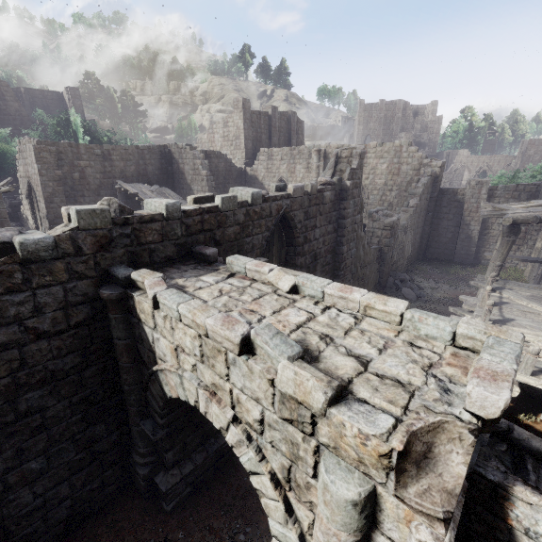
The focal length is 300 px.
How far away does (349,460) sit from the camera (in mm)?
2548

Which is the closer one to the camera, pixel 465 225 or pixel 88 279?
pixel 88 279

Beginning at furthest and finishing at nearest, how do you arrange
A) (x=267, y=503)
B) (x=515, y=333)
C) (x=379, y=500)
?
1. (x=267, y=503)
2. (x=515, y=333)
3. (x=379, y=500)

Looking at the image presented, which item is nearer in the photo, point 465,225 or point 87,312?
point 87,312

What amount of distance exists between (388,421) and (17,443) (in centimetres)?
572

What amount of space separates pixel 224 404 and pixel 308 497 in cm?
134

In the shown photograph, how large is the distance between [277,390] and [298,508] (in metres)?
1.47

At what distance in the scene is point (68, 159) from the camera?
2108cm

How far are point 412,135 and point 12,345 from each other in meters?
82.9

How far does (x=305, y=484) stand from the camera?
305 cm

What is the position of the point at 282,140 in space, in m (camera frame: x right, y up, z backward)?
(1.41, 16.71, -39.45)

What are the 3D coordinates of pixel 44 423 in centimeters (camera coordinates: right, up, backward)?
(-383, -258, -494)

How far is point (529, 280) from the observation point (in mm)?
19674

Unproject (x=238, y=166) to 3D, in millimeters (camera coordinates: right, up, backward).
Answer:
(-3793, 11867, -34654)

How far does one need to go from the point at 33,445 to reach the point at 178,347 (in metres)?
3.28

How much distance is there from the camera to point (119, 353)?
5425 millimetres

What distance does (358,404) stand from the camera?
8.51 ft

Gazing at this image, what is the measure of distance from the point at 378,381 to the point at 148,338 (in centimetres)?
366

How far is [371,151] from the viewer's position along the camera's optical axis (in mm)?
25532

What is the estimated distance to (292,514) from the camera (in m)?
3.28

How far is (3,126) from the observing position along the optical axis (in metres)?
34.1

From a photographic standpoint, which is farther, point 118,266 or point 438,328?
point 118,266

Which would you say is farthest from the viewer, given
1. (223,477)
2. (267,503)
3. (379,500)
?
(223,477)
